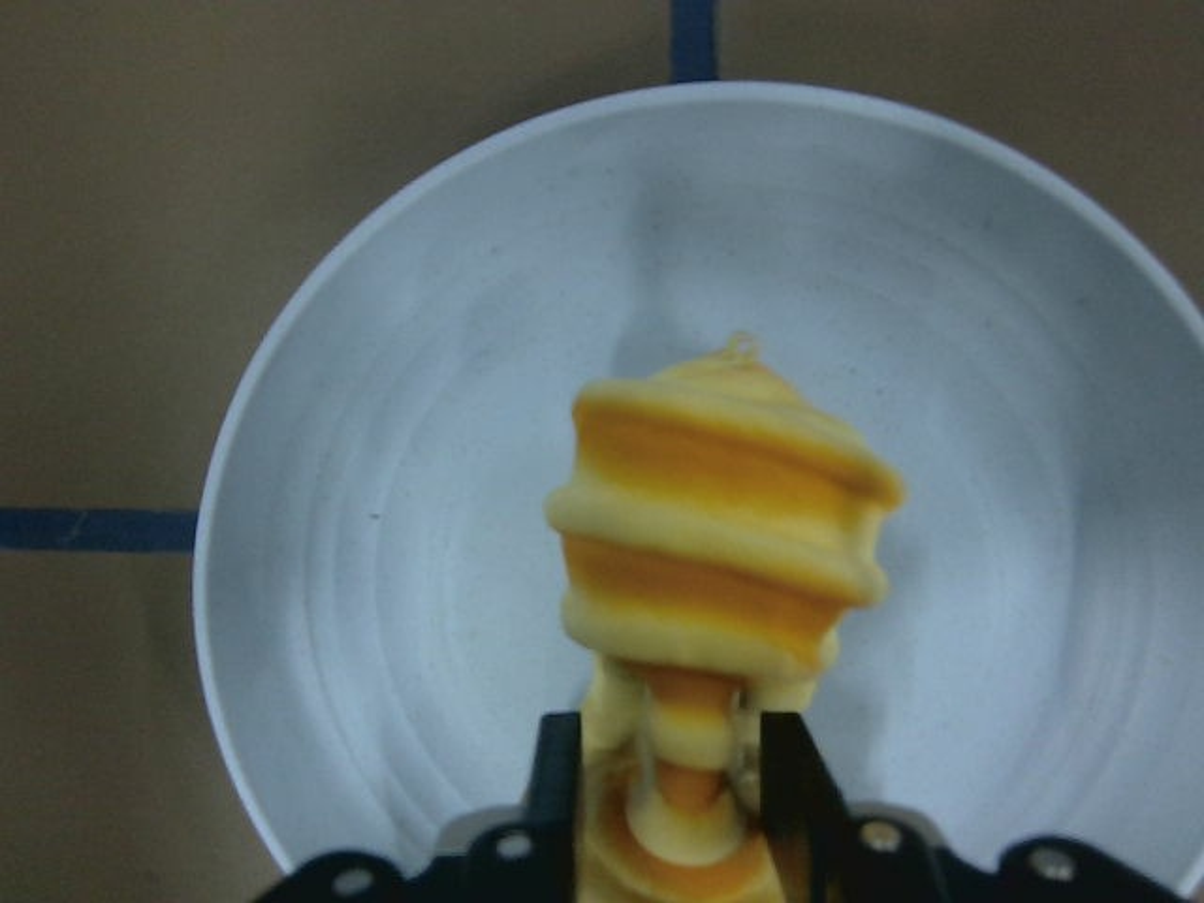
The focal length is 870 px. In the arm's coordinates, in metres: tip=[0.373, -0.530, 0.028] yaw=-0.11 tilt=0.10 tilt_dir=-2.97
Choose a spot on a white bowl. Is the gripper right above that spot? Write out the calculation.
White bowl: pixel (937, 290)
Where the gripper would land: (670, 766)
Offset right in the picture ≈ 0.052 m
Offset up in the picture ≈ 0.085 m
Picture right, in the arm's axes = (cos(yaw), sin(yaw)) = (cos(-0.11), sin(-0.11)) = (0.994, -0.110)
Picture up, in the arm's axes = (-sin(yaw), cos(yaw)) = (0.110, 0.994)
Move = offset right × picture right + offset up × picture up = 0.052 × (0.994, -0.110) + 0.085 × (0.110, 0.994) = (0.061, 0.079) m
Goal = tip + move = (0.373, -0.530) + (0.061, 0.079) = (0.434, -0.451) m
Distance to move = √(0.061² + 0.079²) = 0.100 m
Lined up (within 0.02 m)? 0.100 ≥ 0.02, so no
